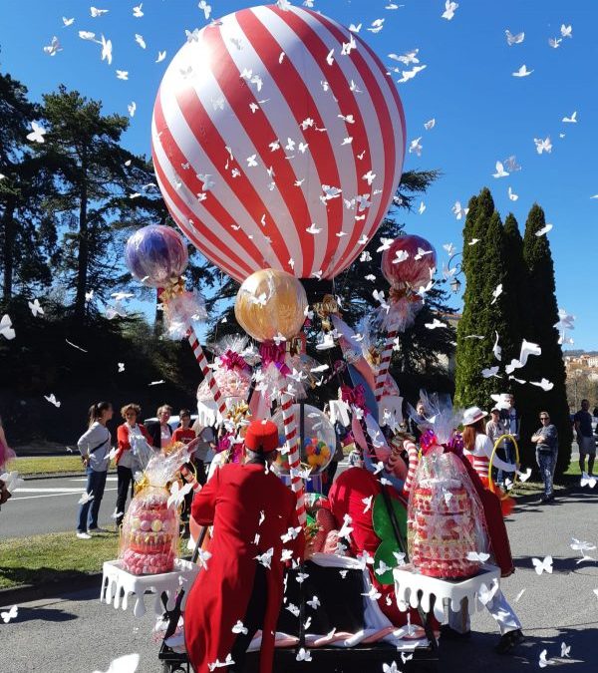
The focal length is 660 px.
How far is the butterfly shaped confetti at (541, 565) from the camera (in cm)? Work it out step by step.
Edge pixels: (532, 562), (553, 562)
True span ≈ 13.0 cm
Apparent span = 553 - 532 = 21 px
Distance = focal length * true span / apparent span = 660 * 13.0 / 21 = 408.6 cm
